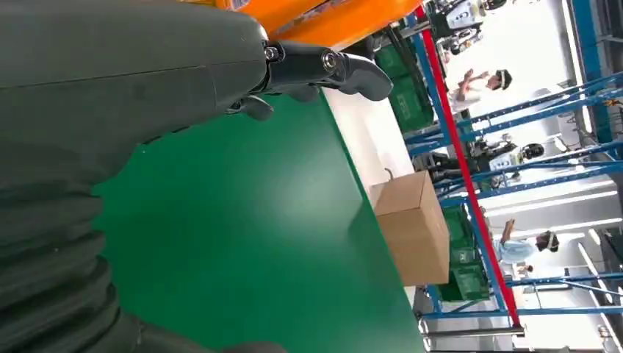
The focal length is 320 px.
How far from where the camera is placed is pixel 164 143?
304mm

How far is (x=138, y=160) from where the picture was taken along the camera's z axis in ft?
0.908

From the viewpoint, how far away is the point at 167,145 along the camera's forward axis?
0.307m
